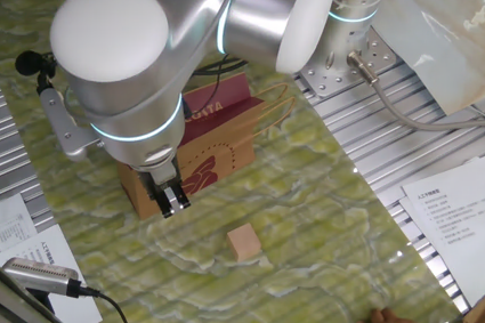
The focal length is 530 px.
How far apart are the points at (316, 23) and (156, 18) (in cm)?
15.0
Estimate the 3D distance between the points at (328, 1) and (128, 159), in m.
0.260
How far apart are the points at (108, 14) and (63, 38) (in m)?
0.037
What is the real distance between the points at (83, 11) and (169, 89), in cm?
11.8
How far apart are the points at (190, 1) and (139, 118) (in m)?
0.114
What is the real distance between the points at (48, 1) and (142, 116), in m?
0.132
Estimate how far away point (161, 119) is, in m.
0.502
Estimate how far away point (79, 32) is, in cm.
37.9
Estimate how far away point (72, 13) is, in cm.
38.3
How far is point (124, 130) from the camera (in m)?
0.496
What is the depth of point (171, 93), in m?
0.485
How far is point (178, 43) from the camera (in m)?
0.443
